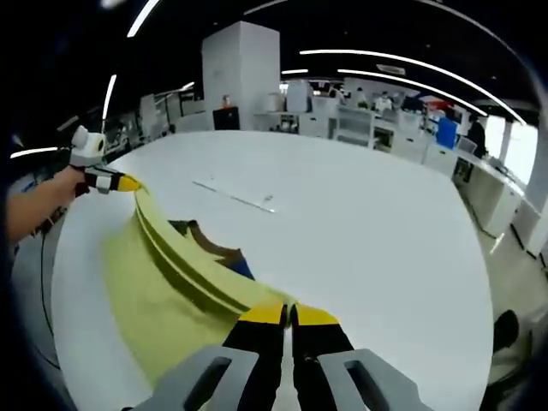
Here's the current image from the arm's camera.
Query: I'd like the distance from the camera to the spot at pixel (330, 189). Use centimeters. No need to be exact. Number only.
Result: 38
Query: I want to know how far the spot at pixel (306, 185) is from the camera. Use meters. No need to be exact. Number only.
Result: 0.40
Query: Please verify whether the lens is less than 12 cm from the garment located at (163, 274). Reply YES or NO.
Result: NO
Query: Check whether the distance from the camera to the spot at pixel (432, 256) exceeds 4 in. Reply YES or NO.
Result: YES
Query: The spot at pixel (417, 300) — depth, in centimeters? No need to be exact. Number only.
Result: 17
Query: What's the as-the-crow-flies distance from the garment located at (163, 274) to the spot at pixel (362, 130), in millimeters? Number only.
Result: 2087
